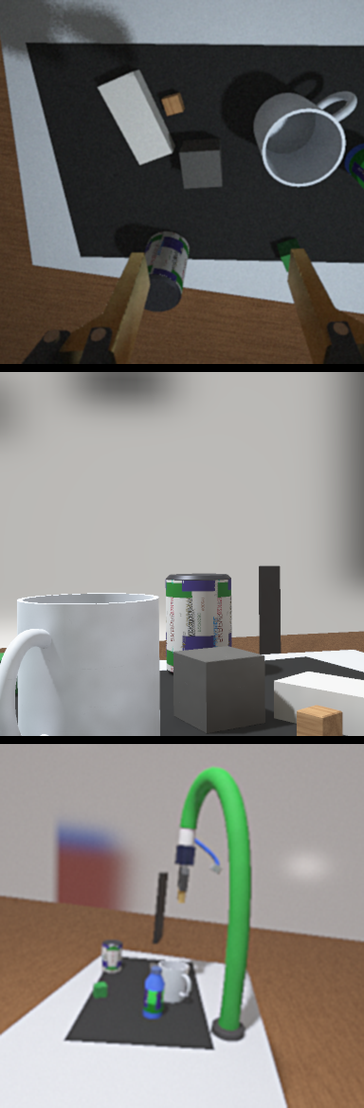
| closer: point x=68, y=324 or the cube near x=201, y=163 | the cube near x=201, y=163 |
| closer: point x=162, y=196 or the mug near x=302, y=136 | the mug near x=302, y=136 |
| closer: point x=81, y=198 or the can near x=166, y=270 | the can near x=166, y=270 |
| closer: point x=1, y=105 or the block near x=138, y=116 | the block near x=138, y=116 |
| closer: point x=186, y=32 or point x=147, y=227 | point x=186, y=32 |
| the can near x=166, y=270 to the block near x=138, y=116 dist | 0.22 meters |
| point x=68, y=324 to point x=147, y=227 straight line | 1.44 meters |
